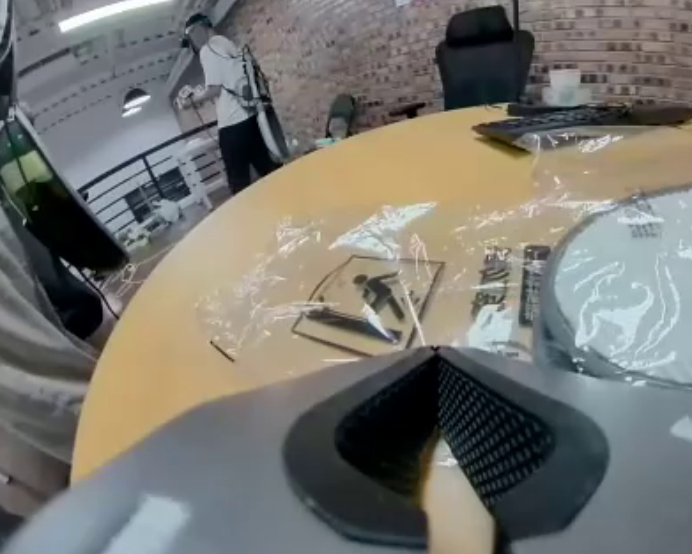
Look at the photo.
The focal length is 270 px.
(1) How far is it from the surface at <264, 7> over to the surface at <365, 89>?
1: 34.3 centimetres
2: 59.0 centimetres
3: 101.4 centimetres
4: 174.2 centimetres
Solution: 4: 174.2 centimetres
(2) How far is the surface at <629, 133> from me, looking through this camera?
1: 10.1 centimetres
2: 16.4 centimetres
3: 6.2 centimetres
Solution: 2: 16.4 centimetres
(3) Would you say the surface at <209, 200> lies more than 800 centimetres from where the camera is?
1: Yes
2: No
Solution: 2: No
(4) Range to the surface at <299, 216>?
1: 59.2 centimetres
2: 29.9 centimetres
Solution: 2: 29.9 centimetres
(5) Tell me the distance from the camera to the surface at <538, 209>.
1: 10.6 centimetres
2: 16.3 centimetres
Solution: 2: 16.3 centimetres
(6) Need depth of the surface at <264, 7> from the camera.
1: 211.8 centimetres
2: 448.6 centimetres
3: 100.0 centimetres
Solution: 1: 211.8 centimetres
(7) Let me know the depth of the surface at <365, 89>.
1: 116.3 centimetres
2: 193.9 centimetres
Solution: 2: 193.9 centimetres
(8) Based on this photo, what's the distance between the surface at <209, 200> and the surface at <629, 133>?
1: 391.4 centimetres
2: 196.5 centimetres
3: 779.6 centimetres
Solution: 1: 391.4 centimetres
